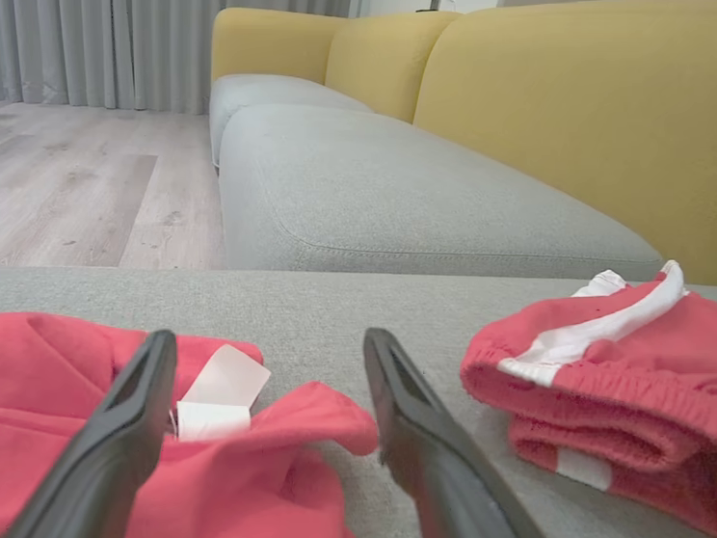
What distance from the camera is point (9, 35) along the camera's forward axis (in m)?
2.795

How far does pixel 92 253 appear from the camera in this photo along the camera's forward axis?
112.4cm

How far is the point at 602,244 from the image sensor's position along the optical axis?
2.216 ft

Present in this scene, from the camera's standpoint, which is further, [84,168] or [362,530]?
[84,168]

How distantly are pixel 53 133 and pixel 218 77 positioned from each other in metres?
0.938

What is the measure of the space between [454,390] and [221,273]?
7.40 inches

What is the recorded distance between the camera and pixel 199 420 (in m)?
0.151

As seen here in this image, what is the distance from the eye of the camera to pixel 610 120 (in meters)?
0.895

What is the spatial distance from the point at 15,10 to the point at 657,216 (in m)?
3.653

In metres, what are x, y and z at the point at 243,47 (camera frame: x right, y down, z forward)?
(-0.617, -1.189, 2.546)

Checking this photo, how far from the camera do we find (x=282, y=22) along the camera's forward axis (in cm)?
253.3

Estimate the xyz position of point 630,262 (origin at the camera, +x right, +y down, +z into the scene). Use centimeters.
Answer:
(34.9, -0.6, 68.0)

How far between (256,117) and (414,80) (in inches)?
24.93

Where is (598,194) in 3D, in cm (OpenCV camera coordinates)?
(40.5, -12.5, 89.7)

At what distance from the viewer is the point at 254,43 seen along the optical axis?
100.25 inches

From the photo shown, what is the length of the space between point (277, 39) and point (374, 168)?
2132 millimetres

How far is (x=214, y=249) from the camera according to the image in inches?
49.81

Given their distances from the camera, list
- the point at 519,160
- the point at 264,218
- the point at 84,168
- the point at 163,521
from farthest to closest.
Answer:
1. the point at 84,168
2. the point at 519,160
3. the point at 264,218
4. the point at 163,521

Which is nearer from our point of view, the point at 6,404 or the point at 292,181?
the point at 6,404

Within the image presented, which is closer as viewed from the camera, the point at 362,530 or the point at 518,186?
the point at 362,530

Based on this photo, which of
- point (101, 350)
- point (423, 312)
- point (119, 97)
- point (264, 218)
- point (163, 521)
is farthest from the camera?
point (119, 97)

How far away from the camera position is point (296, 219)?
59.1cm

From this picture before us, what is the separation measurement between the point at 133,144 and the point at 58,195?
2.860 ft
